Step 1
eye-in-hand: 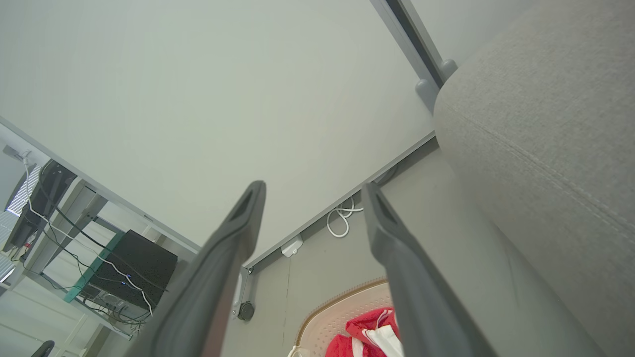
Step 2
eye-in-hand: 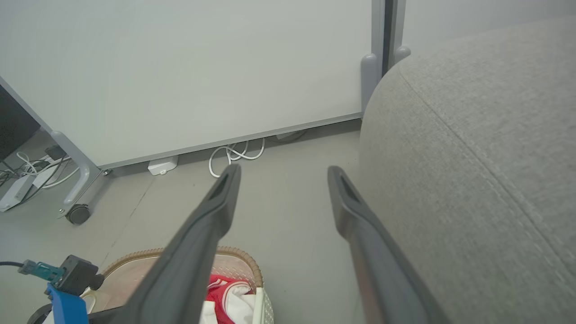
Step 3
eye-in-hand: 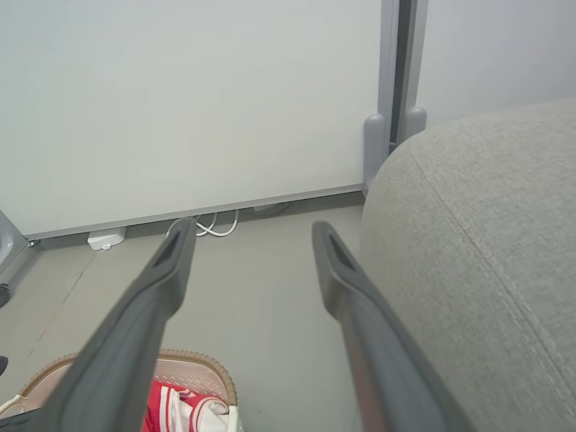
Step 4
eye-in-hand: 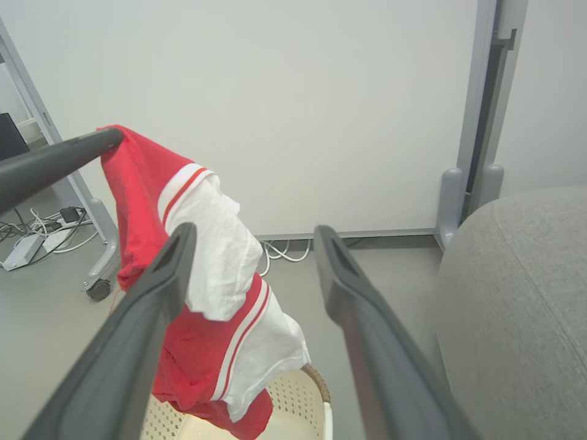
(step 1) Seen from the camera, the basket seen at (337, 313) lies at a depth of 51.8 centimeters.
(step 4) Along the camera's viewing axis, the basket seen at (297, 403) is 47.2 centimeters out.
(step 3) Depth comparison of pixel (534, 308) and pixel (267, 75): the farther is pixel (267, 75).
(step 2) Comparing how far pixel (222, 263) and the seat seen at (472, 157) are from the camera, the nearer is the seat seen at (472, 157).
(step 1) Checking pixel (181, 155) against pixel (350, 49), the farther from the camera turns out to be pixel (181, 155).
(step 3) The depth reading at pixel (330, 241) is 9.7 centimeters.
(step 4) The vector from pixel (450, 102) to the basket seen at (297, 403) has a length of 61.9 centimeters.
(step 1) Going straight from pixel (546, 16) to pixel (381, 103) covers 42.4 centimeters.
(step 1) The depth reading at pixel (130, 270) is 165.0 centimeters.
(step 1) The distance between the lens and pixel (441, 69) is 66.3 centimeters.
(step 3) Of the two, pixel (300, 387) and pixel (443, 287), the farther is pixel (300, 387).
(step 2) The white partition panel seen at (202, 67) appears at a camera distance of 55.0 centimeters.
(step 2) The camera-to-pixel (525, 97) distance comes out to 14.4 centimeters.
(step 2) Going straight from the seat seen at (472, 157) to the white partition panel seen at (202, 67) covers 57.6 centimeters.
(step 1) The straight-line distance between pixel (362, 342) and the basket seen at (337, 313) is 7.2 centimeters.
